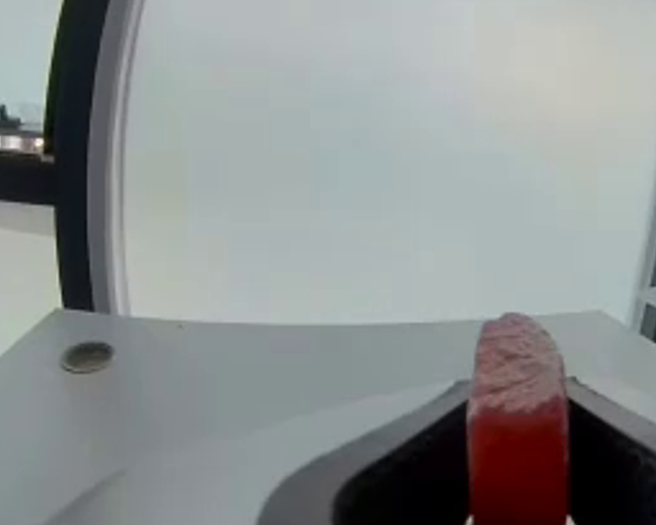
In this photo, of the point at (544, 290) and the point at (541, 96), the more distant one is the point at (544, 290).
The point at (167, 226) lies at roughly 0.91 metres from the camera.
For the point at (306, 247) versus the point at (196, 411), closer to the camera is the point at (196, 411).
